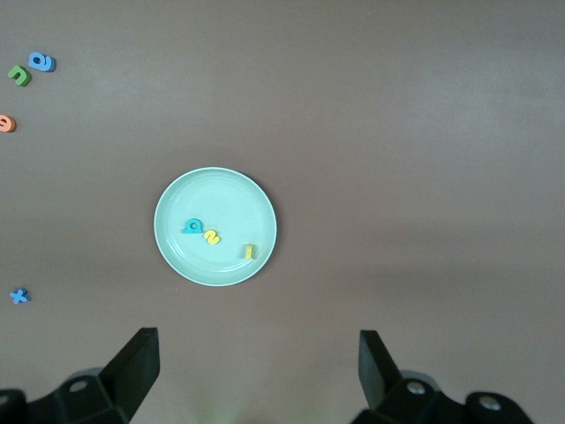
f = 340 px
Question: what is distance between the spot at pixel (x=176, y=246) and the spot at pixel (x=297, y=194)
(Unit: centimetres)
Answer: Just about 22 cm.

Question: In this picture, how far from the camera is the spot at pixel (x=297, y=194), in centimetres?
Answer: Close to 57 cm.

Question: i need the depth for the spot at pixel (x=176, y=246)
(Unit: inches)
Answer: It's about 23 in away.

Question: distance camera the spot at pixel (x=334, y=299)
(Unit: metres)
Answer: I'd say 0.60 m.

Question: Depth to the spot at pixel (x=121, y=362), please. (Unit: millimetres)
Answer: That's 120 mm.

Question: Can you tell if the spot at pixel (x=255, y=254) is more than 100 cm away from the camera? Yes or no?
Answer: no

